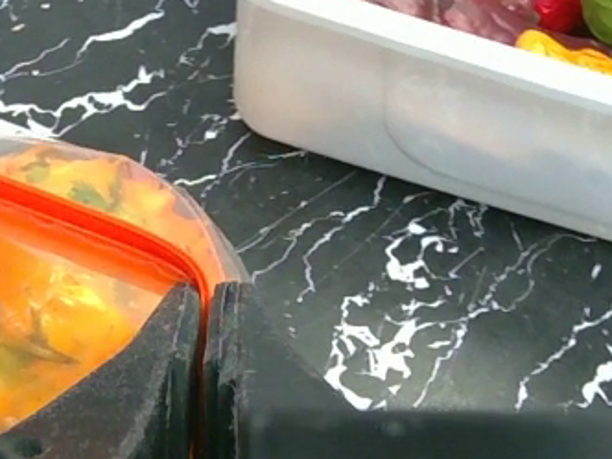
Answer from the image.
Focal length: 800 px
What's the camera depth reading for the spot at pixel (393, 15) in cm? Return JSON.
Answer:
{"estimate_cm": 34.1}
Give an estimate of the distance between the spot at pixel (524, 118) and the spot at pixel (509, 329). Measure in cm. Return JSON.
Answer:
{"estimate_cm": 12.8}
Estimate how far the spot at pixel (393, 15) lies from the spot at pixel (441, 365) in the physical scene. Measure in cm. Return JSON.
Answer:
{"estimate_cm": 18.8}
